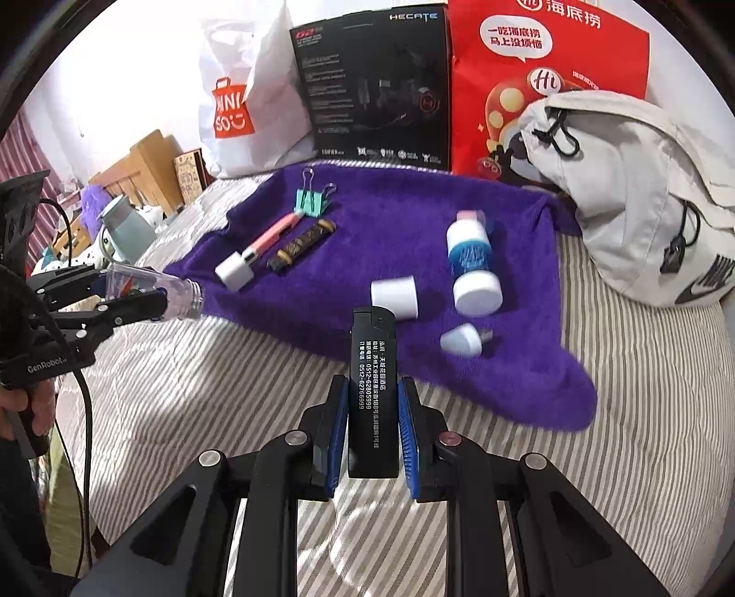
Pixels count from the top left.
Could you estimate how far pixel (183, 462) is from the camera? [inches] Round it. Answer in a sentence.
The depth of pixel (183, 462) is 7 inches.

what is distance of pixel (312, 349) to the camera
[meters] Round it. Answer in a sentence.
The camera sees pixel (312, 349) at a depth of 0.21 meters.

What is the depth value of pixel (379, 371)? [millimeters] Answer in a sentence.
From where the picture was taken, pixel (379, 371) is about 120 millimeters away.

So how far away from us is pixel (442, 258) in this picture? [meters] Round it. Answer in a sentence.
Pixel (442, 258) is at a depth of 0.24 meters.

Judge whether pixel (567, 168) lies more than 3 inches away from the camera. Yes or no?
Yes

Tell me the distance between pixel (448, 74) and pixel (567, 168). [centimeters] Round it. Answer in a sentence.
The distance of pixel (448, 74) from pixel (567, 168) is about 18 centimeters.

